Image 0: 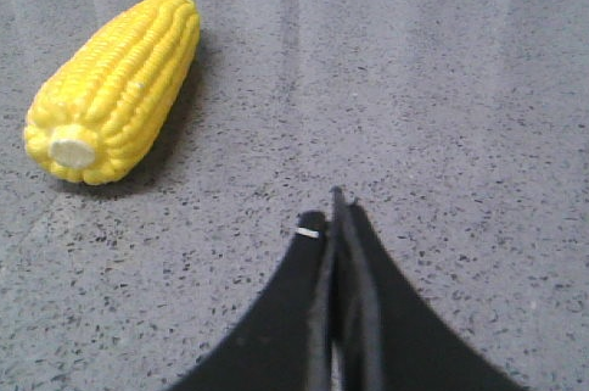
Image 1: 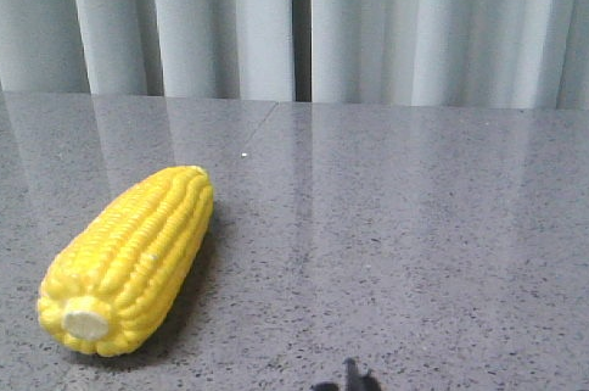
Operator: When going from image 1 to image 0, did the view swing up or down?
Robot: down
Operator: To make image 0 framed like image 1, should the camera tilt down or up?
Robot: up
